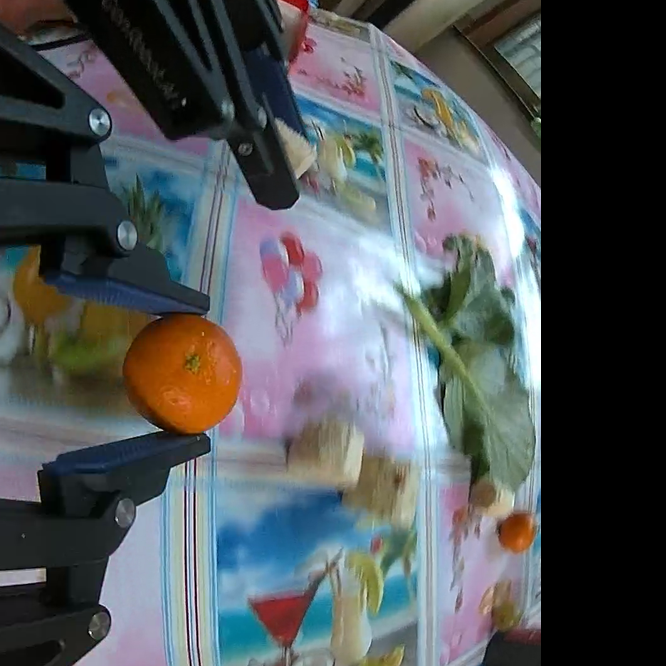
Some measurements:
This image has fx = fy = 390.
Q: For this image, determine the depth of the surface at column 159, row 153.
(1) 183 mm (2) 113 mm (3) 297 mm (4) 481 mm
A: (1) 183 mm
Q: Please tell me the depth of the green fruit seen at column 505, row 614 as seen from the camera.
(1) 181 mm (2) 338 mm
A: (1) 181 mm
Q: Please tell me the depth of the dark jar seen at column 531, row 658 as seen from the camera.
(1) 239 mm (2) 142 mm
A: (2) 142 mm
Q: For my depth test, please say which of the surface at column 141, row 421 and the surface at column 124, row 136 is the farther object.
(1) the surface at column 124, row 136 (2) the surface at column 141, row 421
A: (1) the surface at column 124, row 136
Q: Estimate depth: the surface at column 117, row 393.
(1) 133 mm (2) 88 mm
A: (1) 133 mm
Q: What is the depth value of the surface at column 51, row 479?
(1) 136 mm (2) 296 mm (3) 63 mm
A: (3) 63 mm
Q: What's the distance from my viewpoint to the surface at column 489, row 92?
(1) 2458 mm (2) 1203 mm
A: (2) 1203 mm
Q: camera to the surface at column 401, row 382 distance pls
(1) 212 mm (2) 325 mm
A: (1) 212 mm
